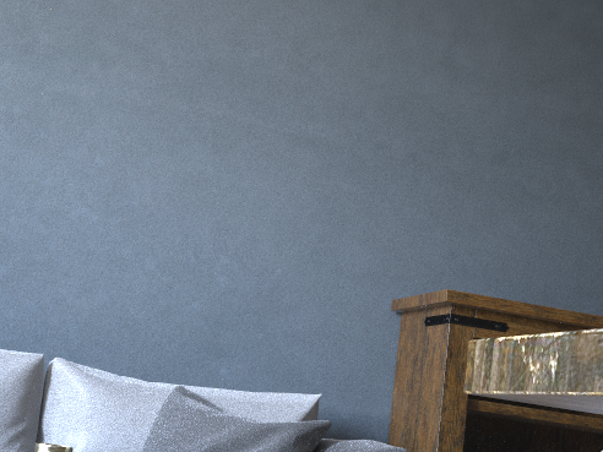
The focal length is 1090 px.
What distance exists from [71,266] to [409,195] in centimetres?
125

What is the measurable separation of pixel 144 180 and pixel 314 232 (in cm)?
63

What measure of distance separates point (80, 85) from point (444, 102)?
135 centimetres

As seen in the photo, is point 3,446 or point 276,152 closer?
point 3,446

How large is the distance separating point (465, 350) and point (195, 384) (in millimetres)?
896

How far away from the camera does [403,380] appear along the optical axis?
3.76m

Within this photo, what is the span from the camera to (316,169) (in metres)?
3.89

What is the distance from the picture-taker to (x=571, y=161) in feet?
13.8

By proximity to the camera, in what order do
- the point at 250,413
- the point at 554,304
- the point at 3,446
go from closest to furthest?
the point at 3,446, the point at 250,413, the point at 554,304

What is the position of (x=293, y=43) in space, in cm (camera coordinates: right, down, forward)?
(-3, -66, 393)

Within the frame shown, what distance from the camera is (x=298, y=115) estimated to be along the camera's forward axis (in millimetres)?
3896

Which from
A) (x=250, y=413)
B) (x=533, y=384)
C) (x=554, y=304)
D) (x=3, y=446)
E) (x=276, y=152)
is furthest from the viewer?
(x=554, y=304)

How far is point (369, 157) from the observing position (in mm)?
3958

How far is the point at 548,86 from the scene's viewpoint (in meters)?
4.23

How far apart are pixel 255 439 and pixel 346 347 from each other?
0.90 metres

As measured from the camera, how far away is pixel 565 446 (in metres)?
3.98

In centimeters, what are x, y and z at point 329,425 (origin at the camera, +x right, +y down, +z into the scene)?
(8, 56, 308)

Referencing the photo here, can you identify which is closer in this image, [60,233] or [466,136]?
[60,233]

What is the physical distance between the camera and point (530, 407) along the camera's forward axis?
3.96m

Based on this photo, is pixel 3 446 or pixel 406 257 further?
pixel 406 257

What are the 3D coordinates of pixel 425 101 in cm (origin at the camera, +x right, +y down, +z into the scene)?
(46, -46, 406)

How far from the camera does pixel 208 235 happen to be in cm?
373

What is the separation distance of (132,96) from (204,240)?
1.83 ft
